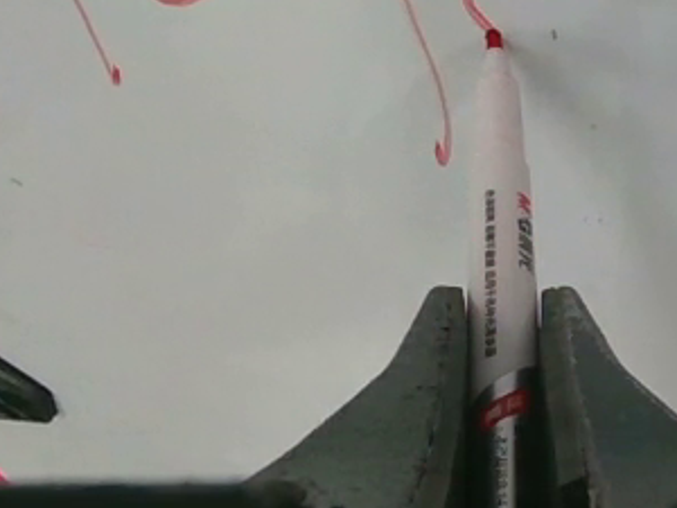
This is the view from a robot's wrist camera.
**Is it the case that point (262, 154) lies farther from the camera than point (524, 30)? Answer yes or no.**
Yes

**When you look at this picture and think about how far things are from the camera, which would you say is nearer, point (556, 114) or point (118, 86)?**
Point (556, 114) is the nearer one.

**Which is at less depth: point (294, 220) or point (513, 224)?**
Point (513, 224) is in front.

**Tell me if point (407, 186) is nearer to the camera than 6 in. Answer yes or no.**
No

**I need the actual distance from point (118, 86) to point (513, 224), not the on-screen one. Roughly is fine.**
They're about 5 in apart.

